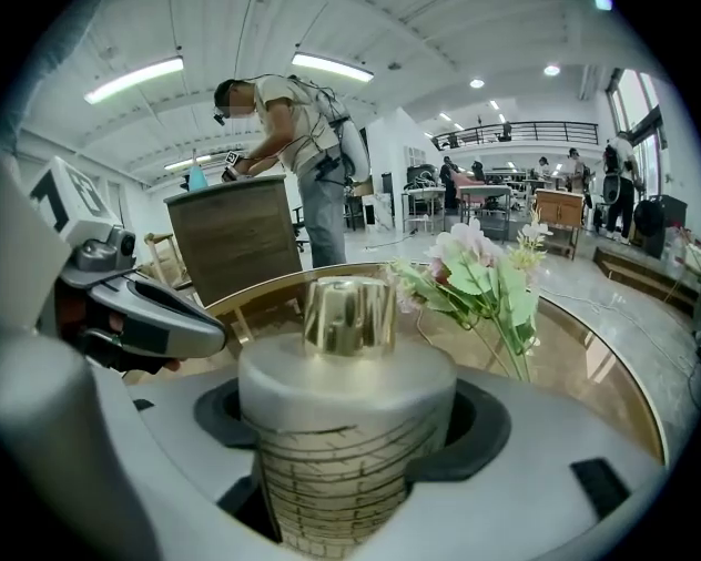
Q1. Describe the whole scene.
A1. A gripper in the foreground holds a pale bottle-like container with a shiny gold cap over a round, gold-rimmed table. Behind it, a person wearing a backpack and head-mounted gear leans over a cabinet. More people and tables are in the back of the bright room, below a railed upper level.

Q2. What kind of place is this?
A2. It is a large indoor workspace with white walls, a shiny floor and several work tables.

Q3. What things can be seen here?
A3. There is a container with a gold cap, pink and white flowers with green leaves, a round table, a wooden cabinet, gripper devices, ceiling lights and several people.

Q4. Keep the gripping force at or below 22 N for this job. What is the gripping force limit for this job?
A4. 22 N

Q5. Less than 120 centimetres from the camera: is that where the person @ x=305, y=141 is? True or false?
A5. true

